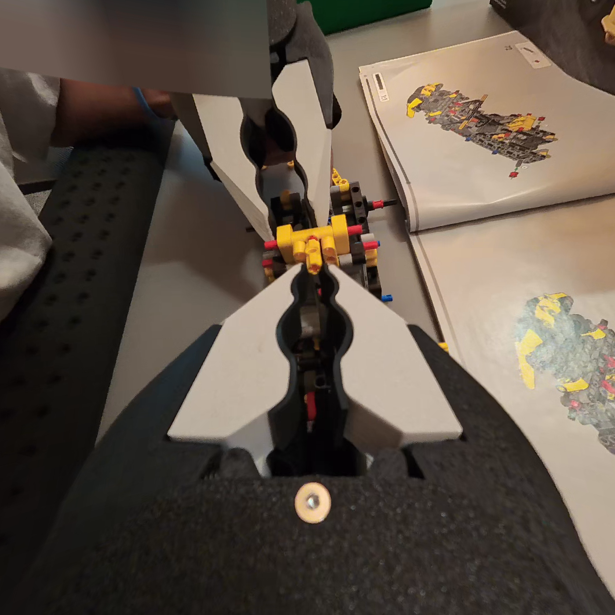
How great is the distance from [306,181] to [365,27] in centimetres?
39.5

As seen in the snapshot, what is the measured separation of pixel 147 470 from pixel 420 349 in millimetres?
71

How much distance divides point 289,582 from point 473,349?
0.173m

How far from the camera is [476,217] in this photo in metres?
0.212

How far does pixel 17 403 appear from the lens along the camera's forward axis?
202 mm

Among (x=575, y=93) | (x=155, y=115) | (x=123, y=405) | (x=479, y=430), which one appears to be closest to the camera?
(x=479, y=430)

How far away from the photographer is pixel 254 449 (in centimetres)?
7.0

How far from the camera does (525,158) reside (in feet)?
0.715

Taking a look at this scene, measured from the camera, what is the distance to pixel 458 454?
0.197ft

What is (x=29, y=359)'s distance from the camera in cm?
21.6

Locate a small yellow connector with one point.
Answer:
(312,257)

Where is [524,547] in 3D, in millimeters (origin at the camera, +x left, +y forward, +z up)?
(-33, 44, -36)

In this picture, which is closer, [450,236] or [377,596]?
[377,596]

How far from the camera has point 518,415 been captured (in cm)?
16.0

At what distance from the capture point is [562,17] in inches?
10.34

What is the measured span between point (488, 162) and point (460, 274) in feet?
0.341

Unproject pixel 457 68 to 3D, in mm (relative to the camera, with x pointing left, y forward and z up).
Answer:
(-166, 310, 264)

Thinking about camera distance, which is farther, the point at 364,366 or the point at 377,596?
the point at 364,366
